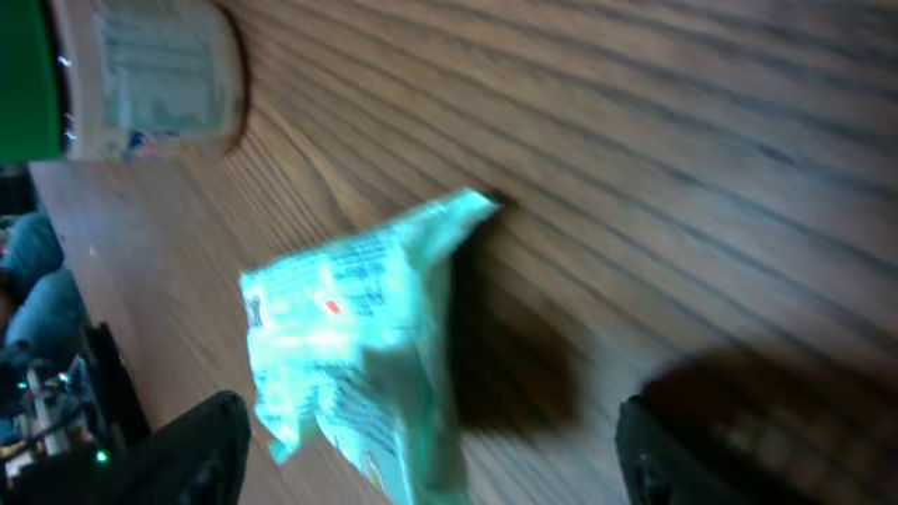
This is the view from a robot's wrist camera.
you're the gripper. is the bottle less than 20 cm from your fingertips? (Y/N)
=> Y
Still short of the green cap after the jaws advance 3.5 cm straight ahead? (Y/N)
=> Y
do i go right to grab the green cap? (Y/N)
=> N
